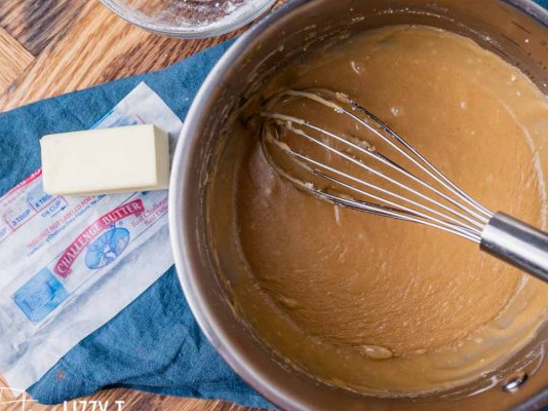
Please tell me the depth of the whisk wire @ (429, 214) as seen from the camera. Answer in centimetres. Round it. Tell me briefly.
Close to 53 cm.
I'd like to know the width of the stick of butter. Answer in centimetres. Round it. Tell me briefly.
4 cm or so.
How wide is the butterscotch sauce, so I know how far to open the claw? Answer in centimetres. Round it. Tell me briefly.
About 22 cm, judging by the image.
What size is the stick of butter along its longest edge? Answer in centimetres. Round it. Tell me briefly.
About 8 cm, I think.
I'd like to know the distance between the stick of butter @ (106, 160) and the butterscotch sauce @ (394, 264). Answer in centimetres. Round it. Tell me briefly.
Around 19 cm.
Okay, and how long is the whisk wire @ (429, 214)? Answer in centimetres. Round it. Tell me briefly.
15 cm or so.
